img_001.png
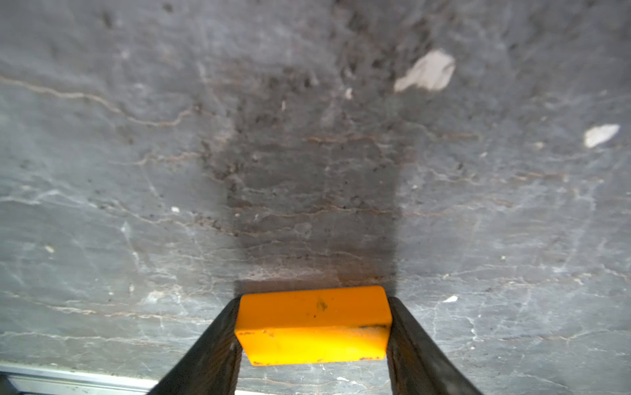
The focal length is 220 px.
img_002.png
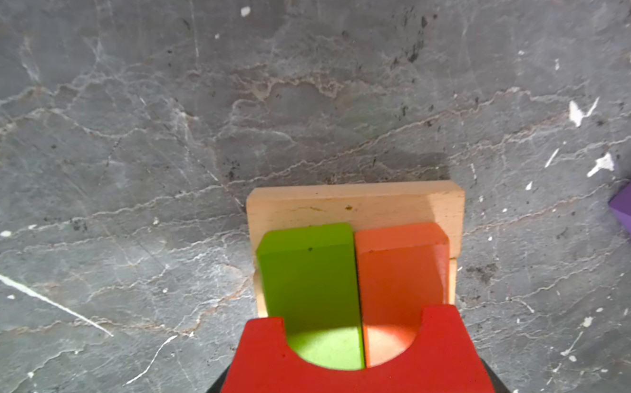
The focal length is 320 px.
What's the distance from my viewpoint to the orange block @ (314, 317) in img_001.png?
8.3cm.
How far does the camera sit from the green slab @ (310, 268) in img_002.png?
9.9cm.
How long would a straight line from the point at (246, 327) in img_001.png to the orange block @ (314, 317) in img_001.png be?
2.6cm.
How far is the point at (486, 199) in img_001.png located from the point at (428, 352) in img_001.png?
4.7cm.
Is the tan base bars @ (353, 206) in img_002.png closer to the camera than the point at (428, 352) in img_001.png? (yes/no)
No.
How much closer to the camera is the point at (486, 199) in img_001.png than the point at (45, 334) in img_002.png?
7.6cm.
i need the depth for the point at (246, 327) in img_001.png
8.3cm.
